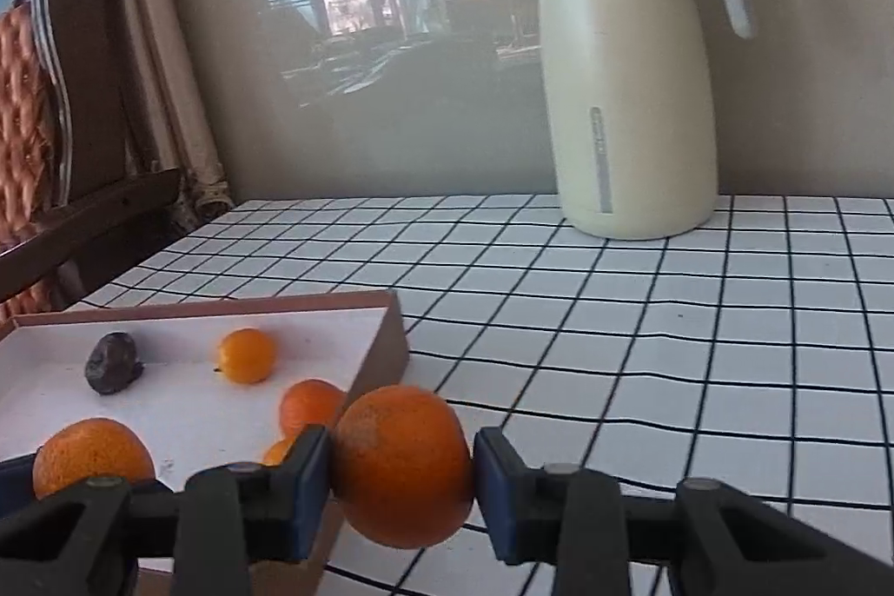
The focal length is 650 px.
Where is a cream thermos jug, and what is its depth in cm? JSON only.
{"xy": [628, 91], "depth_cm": 42.1}
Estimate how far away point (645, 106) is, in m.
0.422
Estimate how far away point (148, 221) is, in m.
0.785
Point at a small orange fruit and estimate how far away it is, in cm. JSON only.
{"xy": [401, 460], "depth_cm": 12.6}
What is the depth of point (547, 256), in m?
0.479
